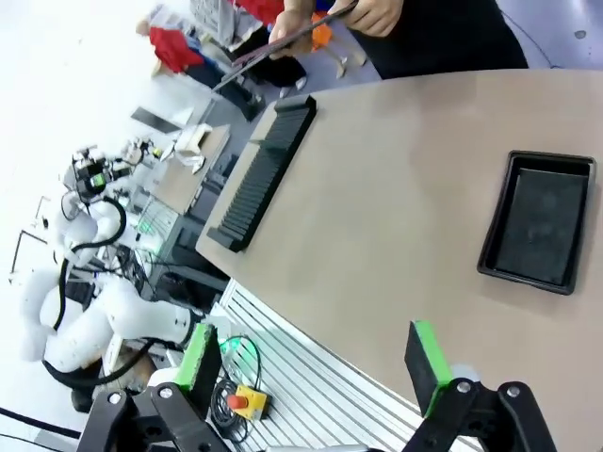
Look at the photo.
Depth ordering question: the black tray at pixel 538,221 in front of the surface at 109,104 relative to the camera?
yep

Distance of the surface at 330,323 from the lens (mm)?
Looks like 589 millimeters.

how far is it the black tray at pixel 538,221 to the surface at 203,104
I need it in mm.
The distance is about 5252 millimeters.

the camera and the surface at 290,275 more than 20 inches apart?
yep

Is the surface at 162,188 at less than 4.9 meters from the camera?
yep

